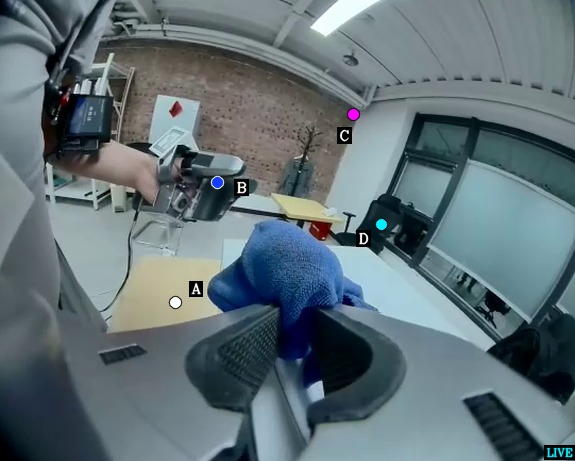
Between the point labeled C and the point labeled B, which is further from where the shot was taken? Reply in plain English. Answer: the point labeled C
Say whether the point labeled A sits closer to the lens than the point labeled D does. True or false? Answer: True.
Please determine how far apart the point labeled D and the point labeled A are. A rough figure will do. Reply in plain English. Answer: approx 2.2 m
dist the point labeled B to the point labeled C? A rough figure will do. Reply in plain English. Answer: The distance is about 3.5 m.
